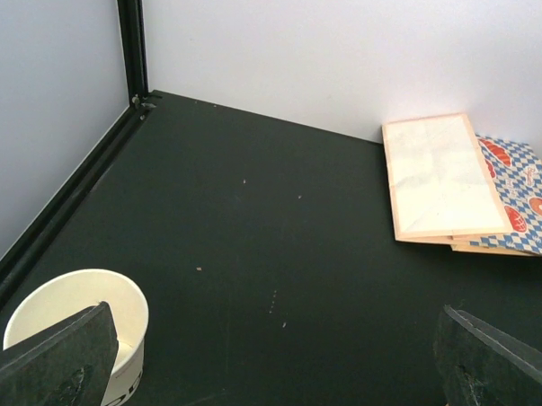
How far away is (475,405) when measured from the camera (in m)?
0.077

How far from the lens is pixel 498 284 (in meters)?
0.476

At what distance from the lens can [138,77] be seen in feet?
2.150

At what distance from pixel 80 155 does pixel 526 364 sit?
0.601 meters

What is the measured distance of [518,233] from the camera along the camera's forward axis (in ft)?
1.613

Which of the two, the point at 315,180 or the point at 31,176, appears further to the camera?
the point at 315,180

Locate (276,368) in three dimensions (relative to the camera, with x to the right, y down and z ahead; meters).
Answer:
(0.005, 0.166, 0.348)

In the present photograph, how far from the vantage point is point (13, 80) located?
0.388 metres

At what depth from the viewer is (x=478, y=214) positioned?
1.572ft

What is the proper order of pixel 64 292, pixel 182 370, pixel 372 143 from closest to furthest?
pixel 64 292 → pixel 182 370 → pixel 372 143

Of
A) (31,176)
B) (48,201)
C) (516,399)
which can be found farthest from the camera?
(48,201)

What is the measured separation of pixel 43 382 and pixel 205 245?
37.3 cm

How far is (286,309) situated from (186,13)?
0.498 meters

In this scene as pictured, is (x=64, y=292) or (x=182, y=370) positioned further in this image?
(x=182, y=370)

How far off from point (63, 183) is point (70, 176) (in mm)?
16

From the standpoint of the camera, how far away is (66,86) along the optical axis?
48.2 centimetres

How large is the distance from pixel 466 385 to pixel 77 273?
265mm

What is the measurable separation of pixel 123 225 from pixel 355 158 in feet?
1.296

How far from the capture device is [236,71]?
2.090ft

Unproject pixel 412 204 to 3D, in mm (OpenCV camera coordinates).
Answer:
(210, 2, 521)

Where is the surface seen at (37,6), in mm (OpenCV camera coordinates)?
(-266, -224, 401)

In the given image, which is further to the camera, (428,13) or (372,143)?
(372,143)

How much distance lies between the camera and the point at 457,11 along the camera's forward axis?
1.706 feet
